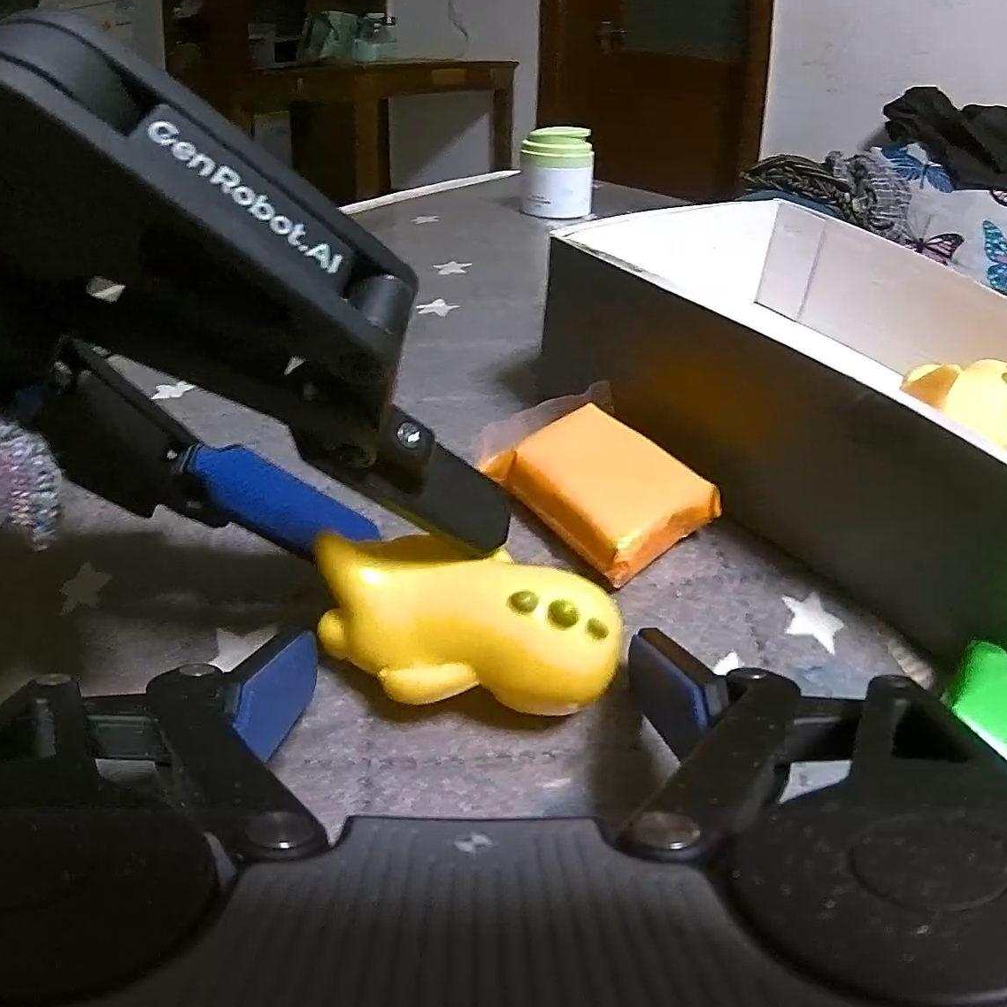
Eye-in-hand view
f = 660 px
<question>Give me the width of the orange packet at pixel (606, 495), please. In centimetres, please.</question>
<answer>5.7 centimetres or so.</answer>
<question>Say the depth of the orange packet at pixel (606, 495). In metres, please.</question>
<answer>Looks like 0.191 metres.</answer>
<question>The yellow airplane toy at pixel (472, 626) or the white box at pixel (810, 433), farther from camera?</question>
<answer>I think the white box.</answer>
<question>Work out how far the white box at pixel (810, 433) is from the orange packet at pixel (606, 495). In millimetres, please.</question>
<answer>I get 63 millimetres.</answer>
